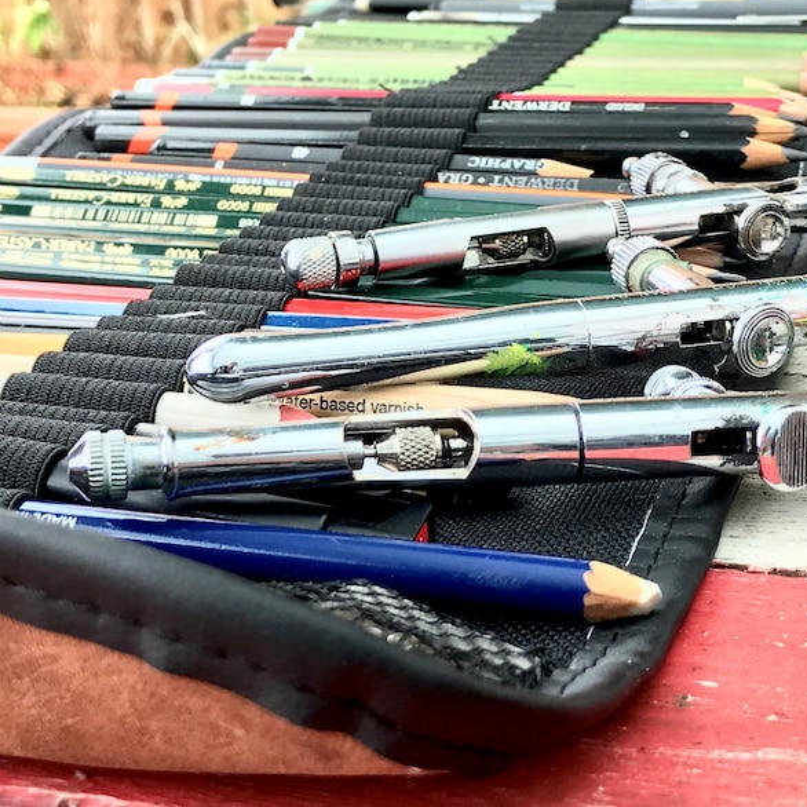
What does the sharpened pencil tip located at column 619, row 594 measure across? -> roughly 0.7 centimetres
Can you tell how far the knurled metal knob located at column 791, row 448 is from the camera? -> Its depth is about 31.2 centimetres.
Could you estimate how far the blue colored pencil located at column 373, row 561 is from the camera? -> The camera is 29.4 centimetres from the blue colored pencil located at column 373, row 561.
